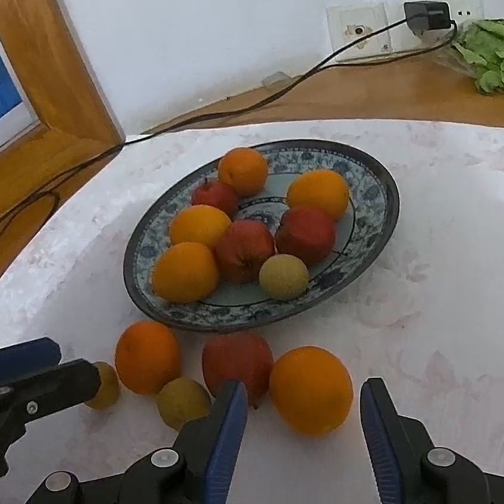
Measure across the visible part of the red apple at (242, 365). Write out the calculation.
Physical size: about 2.9 cm
Edges: (201, 358), (270, 371)
Size in the image = sqrt((270 - 201)^2 + (371 - 358)^2) = 70 px
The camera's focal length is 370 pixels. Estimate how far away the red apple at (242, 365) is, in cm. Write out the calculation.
Distance from the camera = focal length * physical size / size in the image = 370 * 2.9 / 70 = 15.3 cm
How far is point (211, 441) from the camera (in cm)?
8.5
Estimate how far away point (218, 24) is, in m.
0.381
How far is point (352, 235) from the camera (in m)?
0.204
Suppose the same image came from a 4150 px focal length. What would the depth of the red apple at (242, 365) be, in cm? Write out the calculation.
Distance from the camera = focal length * physical size / size in the image = 4150 * 2.9 / 70 = 171.9 cm
